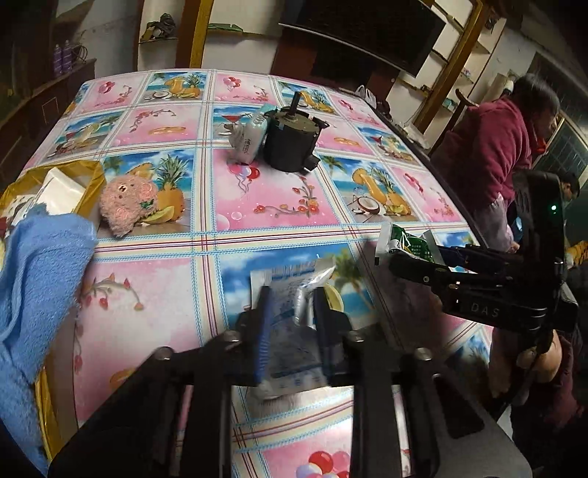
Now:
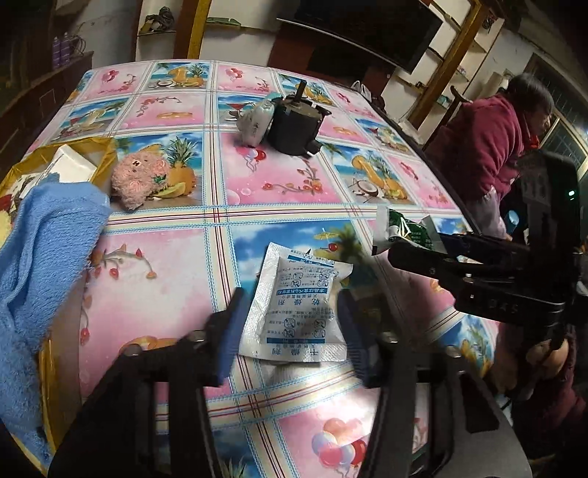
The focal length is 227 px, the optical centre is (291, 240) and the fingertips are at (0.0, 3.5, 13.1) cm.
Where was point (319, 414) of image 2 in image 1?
[305, 448]
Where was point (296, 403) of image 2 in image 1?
[281, 436]
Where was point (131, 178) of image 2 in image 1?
[117, 204]
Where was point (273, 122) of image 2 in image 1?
[267, 137]
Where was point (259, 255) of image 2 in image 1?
[248, 286]
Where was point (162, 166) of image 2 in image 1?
[150, 190]
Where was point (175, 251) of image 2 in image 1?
[162, 282]
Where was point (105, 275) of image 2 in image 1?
[95, 305]
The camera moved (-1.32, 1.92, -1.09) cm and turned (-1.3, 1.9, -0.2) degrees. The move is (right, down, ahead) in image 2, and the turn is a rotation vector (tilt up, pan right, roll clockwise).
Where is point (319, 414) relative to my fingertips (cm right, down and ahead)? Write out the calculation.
Same point in image 1: (305, 448)
Lens distortion: too large to triangulate
Estimated depth ~ 11.6 cm
Right of the camera ~ 1.9 cm
Down from the camera ~ 11.5 cm
Offset = (right, down, depth) - fingertips = (1.9, 11.5, 11.6) - (0.0, 3.5, 13.1) = (1.9, 8.0, -1.5) cm
If I closed now, would that point be between the fingertips? no
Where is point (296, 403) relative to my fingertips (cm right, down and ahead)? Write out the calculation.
Same point in image 1: (281, 436)
Lens distortion: too large to triangulate
Estimated depth ~ 11.8 cm
Right of the camera ~ 0.3 cm
Down from the camera ~ 10.4 cm
Offset = (right, down, depth) - fingertips = (0.3, 10.4, 11.8) - (0.0, 3.5, 13.1) = (0.3, 6.9, -1.3) cm
If I closed now, would that point be between the fingertips? no
